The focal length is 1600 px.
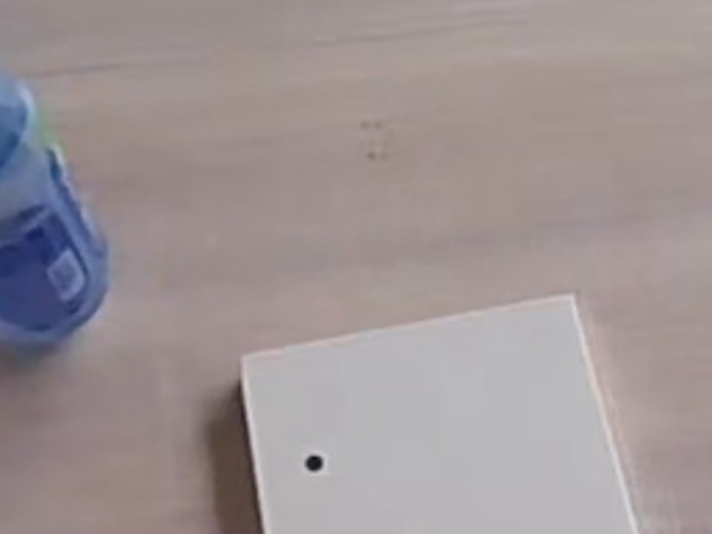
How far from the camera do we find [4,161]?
1.990 feet

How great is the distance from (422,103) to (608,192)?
0.328ft

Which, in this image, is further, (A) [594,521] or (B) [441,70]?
(B) [441,70]

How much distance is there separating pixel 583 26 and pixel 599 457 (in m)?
0.244

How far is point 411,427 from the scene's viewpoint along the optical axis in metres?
0.675

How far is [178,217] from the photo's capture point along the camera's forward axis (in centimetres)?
74.0

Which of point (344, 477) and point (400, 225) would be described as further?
point (400, 225)

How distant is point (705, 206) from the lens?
748mm

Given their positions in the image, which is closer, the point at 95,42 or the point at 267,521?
the point at 267,521

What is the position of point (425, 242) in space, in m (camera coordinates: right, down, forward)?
(0.032, -0.012, 0.743)

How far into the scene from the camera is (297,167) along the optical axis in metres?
0.756

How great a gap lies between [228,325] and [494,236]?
13.1 cm

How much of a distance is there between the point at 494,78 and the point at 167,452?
0.800 ft

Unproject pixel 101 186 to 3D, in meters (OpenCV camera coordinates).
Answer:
(-0.117, -0.037, 0.743)

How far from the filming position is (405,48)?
788 mm

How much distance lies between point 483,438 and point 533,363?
0.129ft

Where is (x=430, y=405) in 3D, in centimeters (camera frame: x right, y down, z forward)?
(3.2, 5.8, 67.8)

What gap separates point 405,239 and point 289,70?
10.6 centimetres

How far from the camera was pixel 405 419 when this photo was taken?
676 millimetres

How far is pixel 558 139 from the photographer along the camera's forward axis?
0.770 meters

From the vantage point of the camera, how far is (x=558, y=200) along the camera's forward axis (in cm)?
75.5
